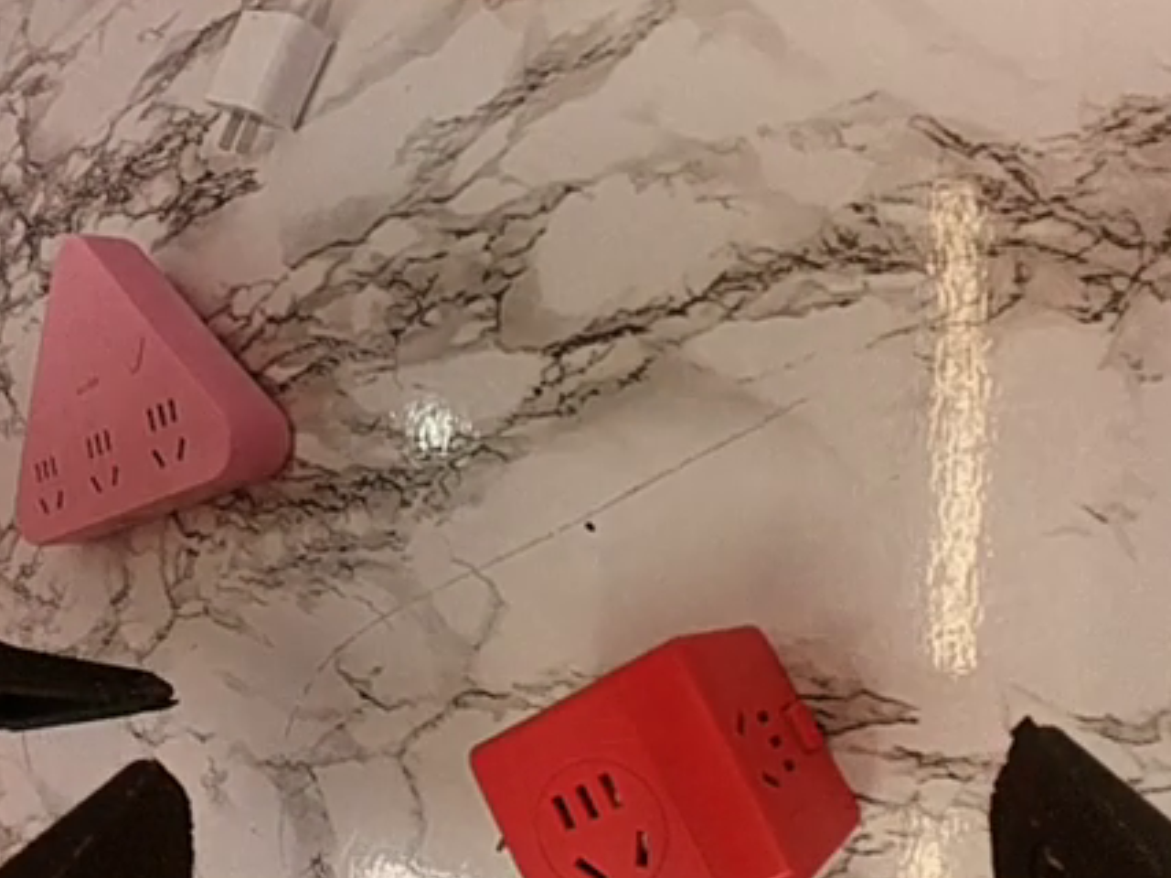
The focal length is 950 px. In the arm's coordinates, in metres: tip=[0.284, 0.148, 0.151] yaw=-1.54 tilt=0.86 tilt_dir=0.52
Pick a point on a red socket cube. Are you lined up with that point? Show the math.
Red socket cube: at (675, 794)
Going straight down, the gripper lands at: (860, 693)
Gap right in the picture ≈ -0.025 m
Gap up in the picture ≈ -0.014 m
Picture right, in the arm's axes = (cos(yaw), sin(yaw)) = (cos(-1.54), sin(-1.54)) = (0.031, -1.000)
Picture up, in the arm's axes = (-sin(yaw), cos(yaw)) = (1.000, 0.031)
Move = gap right · picture right + gap up · picture up = -0.025 · (0.031, -1.000) + (-0.014) · (1.000, 0.031) = (-0.015, 0.025) m
Goal = tip + move = (0.284, 0.148) + (-0.015, 0.025) = (0.269, 0.173) m
Distance to move = √((-0.015)² + 0.025²) = 0.029 m
Lined up (within 0.02 m)? 0.029 ≥ 0.02, so no
